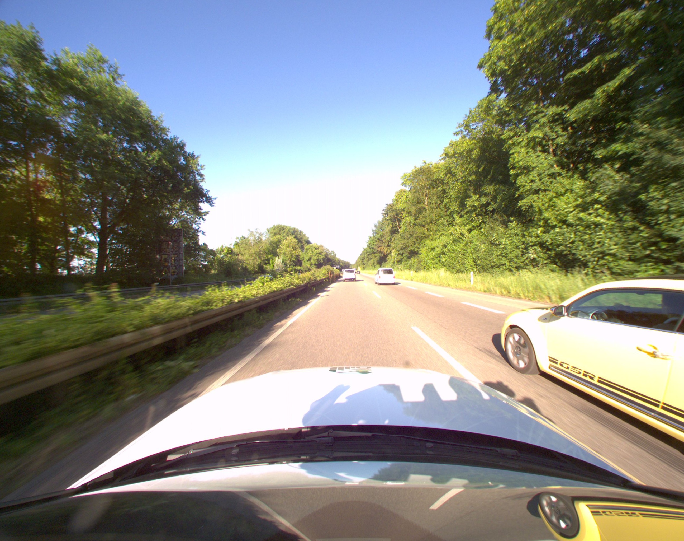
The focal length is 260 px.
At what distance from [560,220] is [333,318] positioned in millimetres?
14394

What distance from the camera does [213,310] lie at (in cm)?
543

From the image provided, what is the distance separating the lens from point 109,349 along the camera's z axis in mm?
3191

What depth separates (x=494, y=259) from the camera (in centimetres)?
1974

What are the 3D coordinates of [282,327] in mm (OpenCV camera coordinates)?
(-1744, 1569, 6912)

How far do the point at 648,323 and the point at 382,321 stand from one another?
223 inches

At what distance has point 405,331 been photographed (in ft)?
21.0

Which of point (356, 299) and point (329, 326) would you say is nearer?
point (329, 326)

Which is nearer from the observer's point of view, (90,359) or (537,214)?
(90,359)

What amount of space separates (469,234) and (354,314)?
790 inches

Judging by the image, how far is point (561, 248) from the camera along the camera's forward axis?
1331 centimetres

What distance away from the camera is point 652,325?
2.25 metres

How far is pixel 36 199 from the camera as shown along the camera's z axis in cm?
1726

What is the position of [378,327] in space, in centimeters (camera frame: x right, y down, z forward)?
(85, 154, 686)

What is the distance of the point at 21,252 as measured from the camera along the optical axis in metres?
16.3

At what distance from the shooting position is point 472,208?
2564cm

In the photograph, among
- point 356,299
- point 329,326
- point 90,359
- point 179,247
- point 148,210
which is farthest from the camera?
point 179,247

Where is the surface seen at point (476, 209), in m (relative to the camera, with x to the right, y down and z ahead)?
(13.13, -5.93, 25.85)

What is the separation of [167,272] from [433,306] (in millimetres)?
28420

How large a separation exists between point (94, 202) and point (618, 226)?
29.9 metres

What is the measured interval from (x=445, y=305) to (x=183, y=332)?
30.5ft

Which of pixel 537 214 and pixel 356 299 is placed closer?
pixel 356 299

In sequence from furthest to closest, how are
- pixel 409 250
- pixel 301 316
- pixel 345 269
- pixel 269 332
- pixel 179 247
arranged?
pixel 409 250 > pixel 345 269 > pixel 179 247 > pixel 301 316 > pixel 269 332
